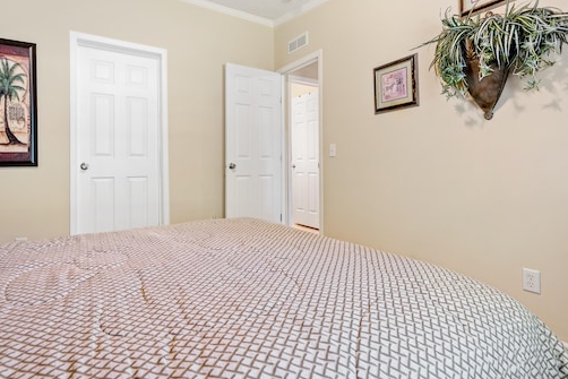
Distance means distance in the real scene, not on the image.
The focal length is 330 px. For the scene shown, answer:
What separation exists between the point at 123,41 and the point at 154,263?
8.47ft

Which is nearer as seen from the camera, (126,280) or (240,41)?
(126,280)

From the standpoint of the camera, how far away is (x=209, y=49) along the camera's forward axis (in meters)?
3.37

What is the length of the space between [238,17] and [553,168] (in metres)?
3.17

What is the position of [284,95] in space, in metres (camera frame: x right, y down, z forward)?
(0.00, -1.13, 3.86)

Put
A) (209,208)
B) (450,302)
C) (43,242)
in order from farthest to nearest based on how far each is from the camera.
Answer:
(209,208), (43,242), (450,302)

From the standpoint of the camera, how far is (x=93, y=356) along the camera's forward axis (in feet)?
1.81

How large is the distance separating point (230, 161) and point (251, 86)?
893 millimetres

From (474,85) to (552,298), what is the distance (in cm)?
130

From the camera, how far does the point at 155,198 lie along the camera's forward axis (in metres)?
3.15

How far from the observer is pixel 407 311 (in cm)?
76

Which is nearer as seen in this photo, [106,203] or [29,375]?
[29,375]

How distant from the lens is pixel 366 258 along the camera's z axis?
119cm

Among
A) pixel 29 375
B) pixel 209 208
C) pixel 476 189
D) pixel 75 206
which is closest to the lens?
pixel 29 375

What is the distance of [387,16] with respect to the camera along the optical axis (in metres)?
2.64

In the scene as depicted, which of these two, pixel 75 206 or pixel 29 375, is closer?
pixel 29 375

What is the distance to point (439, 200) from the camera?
94.9 inches

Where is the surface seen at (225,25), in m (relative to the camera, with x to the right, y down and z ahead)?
(-0.64, -1.81, 3.47)

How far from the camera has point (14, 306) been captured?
0.75 metres

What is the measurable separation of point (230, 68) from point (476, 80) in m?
2.32

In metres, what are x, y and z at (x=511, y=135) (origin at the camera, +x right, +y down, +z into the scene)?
(1.37, -0.33, 2.02)

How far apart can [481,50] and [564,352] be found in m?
1.58

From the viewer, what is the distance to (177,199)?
322cm
